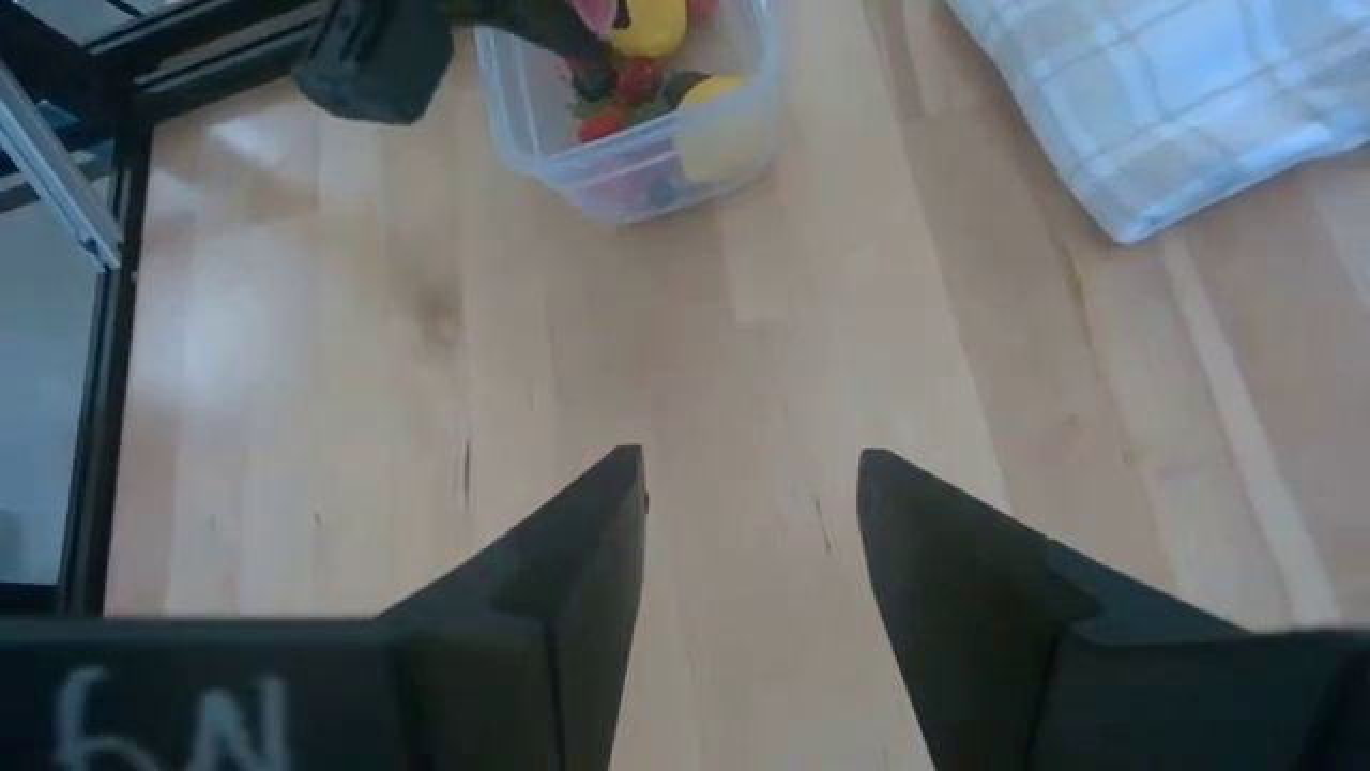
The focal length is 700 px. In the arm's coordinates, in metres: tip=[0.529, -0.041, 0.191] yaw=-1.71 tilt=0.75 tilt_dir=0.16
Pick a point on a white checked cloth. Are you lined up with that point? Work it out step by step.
White checked cloth: at (1182, 95)
Going straight down, the gripper lands at: (840, 586)
Offset right in the image ≈ 0.144 m
Offset up in the image ≈ 0.174 m
Image right, in the arm's axes = (cos(yaw), sin(yaw)) = (cos(-1.71), sin(-1.71)) = (-0.139, -0.990)
Image up, in the arm's axes = (-sin(yaw), cos(yaw)) = (0.990, -0.139)
Move = offset right × image right + offset up × image up = 0.144 × (-0.139, -0.990) + 0.174 × (0.990, -0.139) = (0.152, -0.167) m
Target = tip + move = (0.529, -0.041) + (0.152, -0.167) = (0.681, -0.208) m
Distance to move = √(0.152² + (-0.167)²) = 0.226 m
Lined up (within 0.02 m)? 0.226 ≥ 0.02, so no
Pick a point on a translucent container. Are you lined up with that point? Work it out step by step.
Translucent container: at (681, 159)
Going straight down, the gripper lands at: (840, 586)
Offset right in the image ≈ -0.049 m
Offset up in the image ≈ 0.171 m
Image right, in the arm's axes = (cos(yaw), sin(yaw)) = (cos(-1.71), sin(-1.71)) = (-0.139, -0.990)
Image up, in the arm's axes = (-sin(yaw), cos(yaw)) = (0.990, -0.139)
Move = offset right × image right + offset up × image up = -0.049 × (-0.139, -0.990) + 0.171 × (0.990, -0.139) = (0.176, 0.025) m
Target = tip + move = (0.529, -0.041) + (0.176, 0.025) = (0.705, -0.016) m
Distance to move = √(0.176² + 0.025²) = 0.178 m
Lined up (within 0.02 m)? 0.178 ≥ 0.02, so no
